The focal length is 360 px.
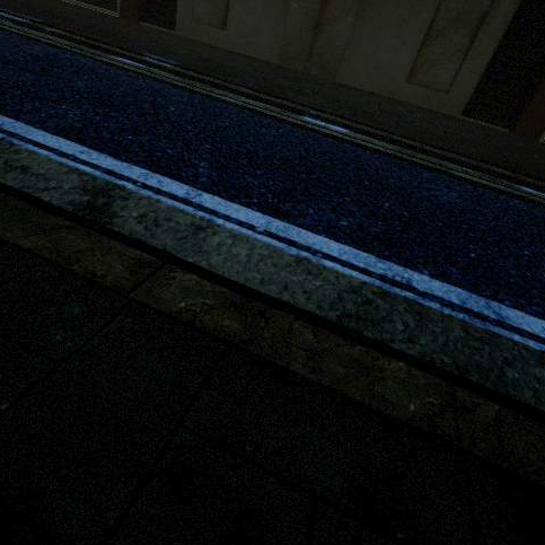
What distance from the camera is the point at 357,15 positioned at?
8.68 metres

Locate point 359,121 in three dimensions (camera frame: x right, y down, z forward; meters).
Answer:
(1.26, -2.22, 5.47)

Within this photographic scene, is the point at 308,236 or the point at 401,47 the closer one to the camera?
the point at 308,236

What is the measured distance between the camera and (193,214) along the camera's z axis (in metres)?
2.01

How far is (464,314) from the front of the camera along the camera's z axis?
190 cm

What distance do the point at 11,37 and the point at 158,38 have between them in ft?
13.4

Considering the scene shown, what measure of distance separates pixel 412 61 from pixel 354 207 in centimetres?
798

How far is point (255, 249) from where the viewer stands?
1.88m

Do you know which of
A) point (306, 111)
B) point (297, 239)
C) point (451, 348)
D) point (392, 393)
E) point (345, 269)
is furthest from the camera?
point (306, 111)

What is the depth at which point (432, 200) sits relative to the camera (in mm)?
3339

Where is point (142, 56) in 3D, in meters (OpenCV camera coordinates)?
(-2.12, -3.51, 5.80)

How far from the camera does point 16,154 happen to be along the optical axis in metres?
2.07

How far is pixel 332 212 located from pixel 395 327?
110 centimetres

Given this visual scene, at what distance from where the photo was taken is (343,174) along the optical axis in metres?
3.33

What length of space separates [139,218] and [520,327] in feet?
6.69

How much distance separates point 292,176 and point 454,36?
7.94 m

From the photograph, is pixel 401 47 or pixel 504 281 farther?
pixel 401 47

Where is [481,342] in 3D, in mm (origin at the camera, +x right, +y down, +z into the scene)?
(953, 322, 1731)

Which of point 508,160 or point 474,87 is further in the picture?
point 474,87

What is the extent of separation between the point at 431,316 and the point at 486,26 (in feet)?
30.2

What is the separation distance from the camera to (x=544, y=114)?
861 centimetres

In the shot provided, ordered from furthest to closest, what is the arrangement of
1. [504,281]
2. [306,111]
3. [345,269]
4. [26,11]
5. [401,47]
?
[401,47] > [26,11] > [306,111] > [504,281] > [345,269]

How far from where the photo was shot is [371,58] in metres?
9.00
